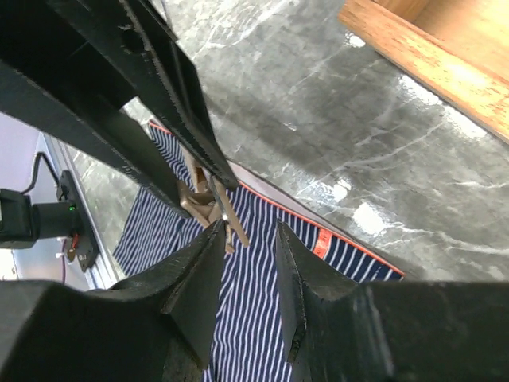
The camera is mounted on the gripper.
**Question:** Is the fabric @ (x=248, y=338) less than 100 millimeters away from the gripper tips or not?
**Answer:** no

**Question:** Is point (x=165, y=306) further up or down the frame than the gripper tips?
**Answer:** down

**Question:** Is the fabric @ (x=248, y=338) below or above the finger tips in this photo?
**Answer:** below

